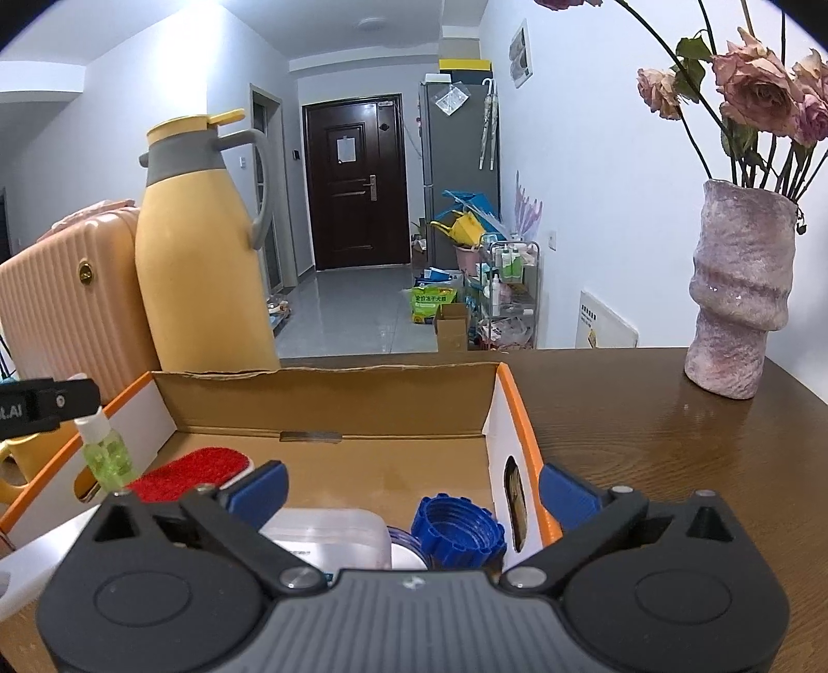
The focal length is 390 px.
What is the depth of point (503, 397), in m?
0.265
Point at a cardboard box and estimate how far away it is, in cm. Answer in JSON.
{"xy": [453, 316], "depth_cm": 204.2}
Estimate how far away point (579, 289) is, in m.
1.332
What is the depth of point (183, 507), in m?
0.079
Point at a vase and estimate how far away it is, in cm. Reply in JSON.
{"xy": [728, 356], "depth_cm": 32.4}
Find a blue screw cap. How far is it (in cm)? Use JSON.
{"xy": [455, 531], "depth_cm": 20.5}
